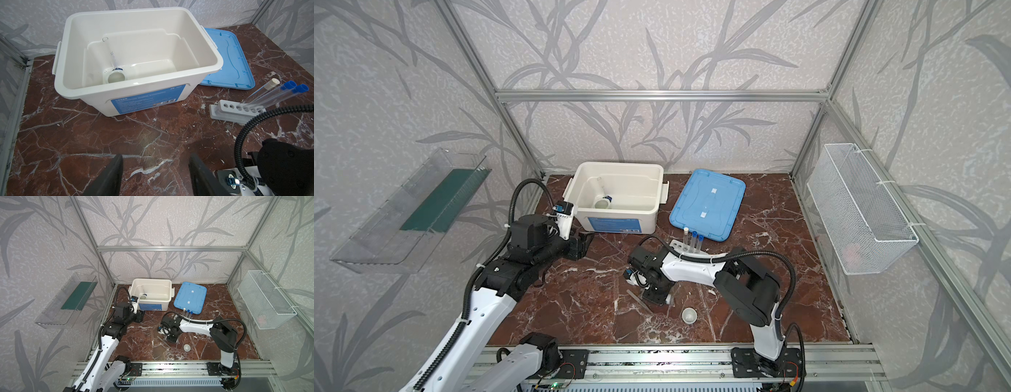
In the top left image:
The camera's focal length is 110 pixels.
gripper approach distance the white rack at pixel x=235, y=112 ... 20.7 centimetres.
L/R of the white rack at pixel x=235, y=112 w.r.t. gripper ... Right.
